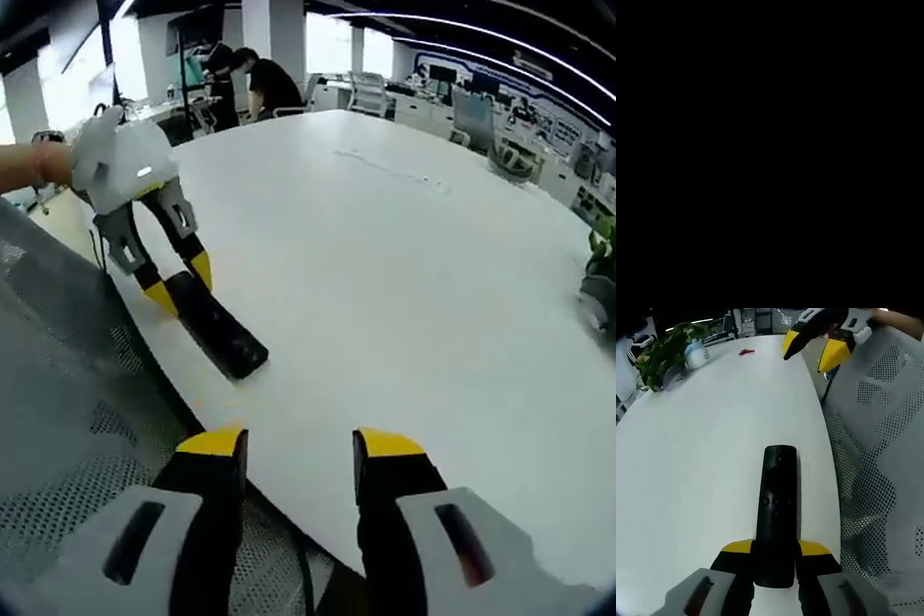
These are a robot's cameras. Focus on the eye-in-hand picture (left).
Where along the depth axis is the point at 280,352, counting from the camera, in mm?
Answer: 244 mm.
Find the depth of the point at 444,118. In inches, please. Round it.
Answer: 71 in.
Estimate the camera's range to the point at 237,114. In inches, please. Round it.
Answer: 81 in.
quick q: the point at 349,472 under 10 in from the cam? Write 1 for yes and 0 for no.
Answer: 1
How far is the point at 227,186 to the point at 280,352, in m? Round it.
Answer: 0.36 m.
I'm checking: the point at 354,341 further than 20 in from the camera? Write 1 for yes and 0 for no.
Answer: 0
